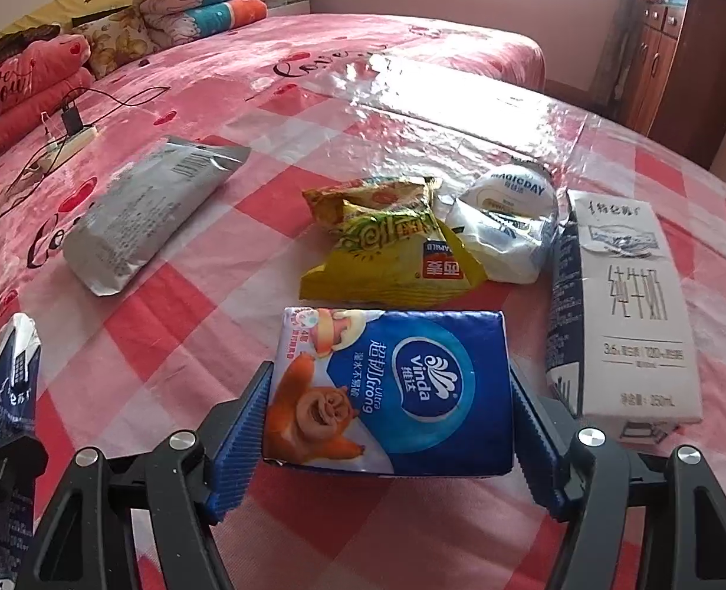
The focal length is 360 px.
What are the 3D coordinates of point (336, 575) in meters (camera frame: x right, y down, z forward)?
(-0.012, 0.098, 0.099)

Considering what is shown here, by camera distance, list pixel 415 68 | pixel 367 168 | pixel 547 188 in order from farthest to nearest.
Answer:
pixel 415 68, pixel 367 168, pixel 547 188

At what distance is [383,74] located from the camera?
35.2cm

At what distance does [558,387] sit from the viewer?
11.3cm

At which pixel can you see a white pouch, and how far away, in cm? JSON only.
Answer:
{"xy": [508, 231], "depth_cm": 16.4}

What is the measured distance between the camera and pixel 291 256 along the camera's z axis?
19.0 centimetres

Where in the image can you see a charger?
(71,118)

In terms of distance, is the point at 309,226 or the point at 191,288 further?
the point at 309,226

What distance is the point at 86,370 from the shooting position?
0.496 feet

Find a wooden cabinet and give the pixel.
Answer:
(685,60)

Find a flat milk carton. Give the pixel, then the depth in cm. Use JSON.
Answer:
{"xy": [626, 308], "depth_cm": 11.8}

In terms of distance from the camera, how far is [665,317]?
110 millimetres

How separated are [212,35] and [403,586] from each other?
202.7 centimetres

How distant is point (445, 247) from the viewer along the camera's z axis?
0.489 feet

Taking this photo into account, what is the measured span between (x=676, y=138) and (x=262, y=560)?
156.9 centimetres

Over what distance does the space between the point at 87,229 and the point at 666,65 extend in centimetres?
159.7

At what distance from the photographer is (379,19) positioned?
121.9 centimetres

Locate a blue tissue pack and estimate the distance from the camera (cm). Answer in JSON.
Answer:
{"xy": [396, 384], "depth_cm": 10.1}

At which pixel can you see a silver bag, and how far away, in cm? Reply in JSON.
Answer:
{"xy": [154, 213], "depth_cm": 19.3}

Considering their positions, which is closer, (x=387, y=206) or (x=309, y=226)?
(x=387, y=206)

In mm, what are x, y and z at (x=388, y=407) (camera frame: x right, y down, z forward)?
(7, 31, 97)

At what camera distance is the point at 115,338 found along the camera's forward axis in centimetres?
16.3

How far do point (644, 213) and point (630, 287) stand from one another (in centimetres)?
6.1
